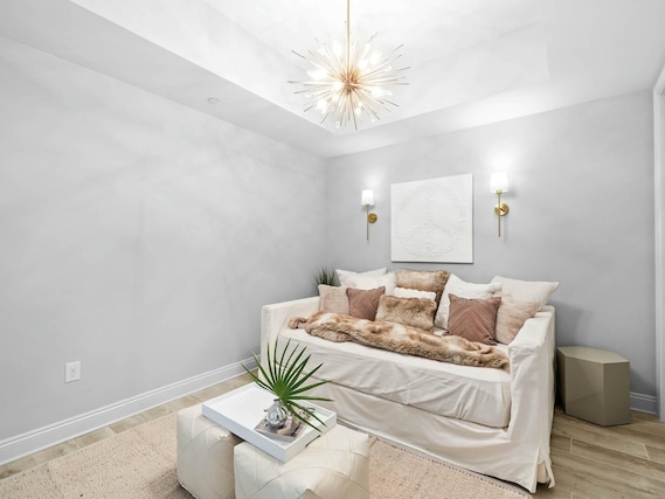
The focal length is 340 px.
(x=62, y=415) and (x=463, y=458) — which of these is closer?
(x=463, y=458)

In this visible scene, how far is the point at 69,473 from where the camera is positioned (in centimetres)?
179

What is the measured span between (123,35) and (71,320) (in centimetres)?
174

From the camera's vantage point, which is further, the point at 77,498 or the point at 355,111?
the point at 355,111

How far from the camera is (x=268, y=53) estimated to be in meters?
2.70

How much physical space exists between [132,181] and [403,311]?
7.32 ft

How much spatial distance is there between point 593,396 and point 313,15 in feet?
10.5

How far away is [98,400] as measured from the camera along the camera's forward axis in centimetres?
228

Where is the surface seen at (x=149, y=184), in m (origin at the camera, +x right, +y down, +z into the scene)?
(-1.37, -0.49, 2.56)

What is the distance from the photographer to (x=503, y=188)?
286 cm

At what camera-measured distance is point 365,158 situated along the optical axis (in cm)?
388

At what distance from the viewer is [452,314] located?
2478 mm

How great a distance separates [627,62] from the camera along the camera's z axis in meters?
2.10

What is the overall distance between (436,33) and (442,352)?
2.29 metres

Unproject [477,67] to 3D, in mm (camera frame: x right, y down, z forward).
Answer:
(1129, -1416, 2612)

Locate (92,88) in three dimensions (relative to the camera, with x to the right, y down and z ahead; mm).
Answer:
(-1578, -1064, 2261)

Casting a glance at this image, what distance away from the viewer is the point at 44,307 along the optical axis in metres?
2.06

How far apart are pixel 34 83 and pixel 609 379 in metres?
4.00

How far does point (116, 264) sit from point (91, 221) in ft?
1.07

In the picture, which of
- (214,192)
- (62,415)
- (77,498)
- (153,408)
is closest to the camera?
(77,498)

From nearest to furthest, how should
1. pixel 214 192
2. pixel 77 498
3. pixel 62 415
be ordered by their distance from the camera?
pixel 77 498 < pixel 62 415 < pixel 214 192

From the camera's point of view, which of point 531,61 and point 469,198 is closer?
point 531,61

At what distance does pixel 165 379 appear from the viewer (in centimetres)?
266
